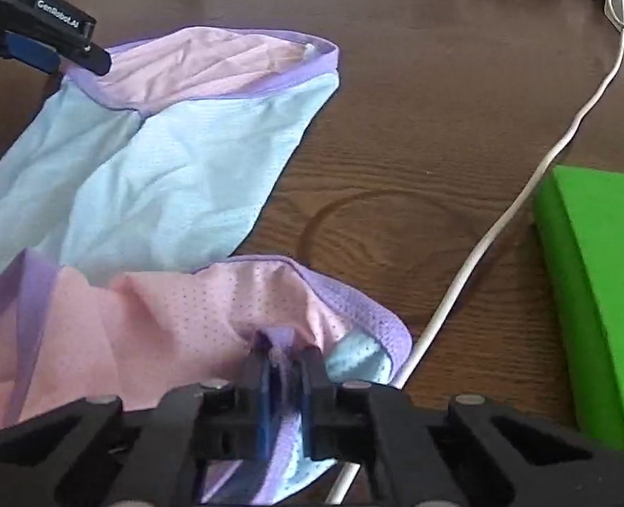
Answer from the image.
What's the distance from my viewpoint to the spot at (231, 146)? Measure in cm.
From where the picture was taken, the spot at (231, 146) is about 26.7 cm away.
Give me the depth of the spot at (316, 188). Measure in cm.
The spot at (316, 188) appears at a camera distance of 24.7 cm.
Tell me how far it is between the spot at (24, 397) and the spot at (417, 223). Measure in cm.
Measured in 3D, the distance from the spot at (24, 397) to the spot at (417, 223) is 17.1 cm.
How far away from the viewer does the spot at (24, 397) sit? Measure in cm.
Seen from the camera, the spot at (24, 397) lies at a depth of 14.0 cm.
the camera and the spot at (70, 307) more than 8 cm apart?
Yes.
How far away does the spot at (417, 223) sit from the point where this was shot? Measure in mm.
The distance from the camera to the spot at (417, 223) is 227 mm.
